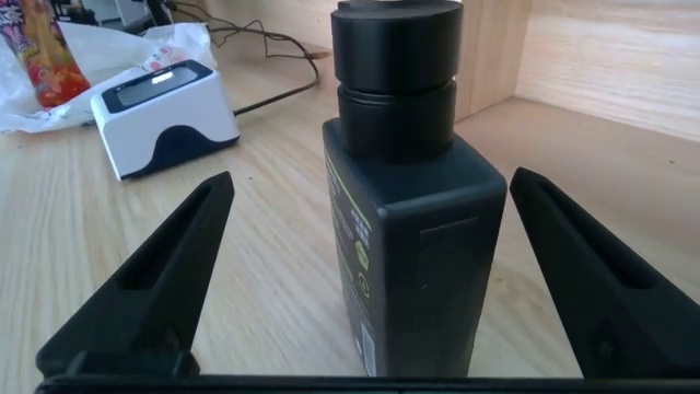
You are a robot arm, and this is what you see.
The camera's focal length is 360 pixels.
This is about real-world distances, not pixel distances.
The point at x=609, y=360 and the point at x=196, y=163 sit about 327 millimeters from each other.
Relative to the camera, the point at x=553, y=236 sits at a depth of 96 millimeters.
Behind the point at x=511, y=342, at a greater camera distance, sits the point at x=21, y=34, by 288 millimeters.
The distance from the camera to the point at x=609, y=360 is 74 millimeters.
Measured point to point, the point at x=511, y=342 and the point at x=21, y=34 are 626 millimeters apart.
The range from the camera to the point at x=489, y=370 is 149 millimeters.
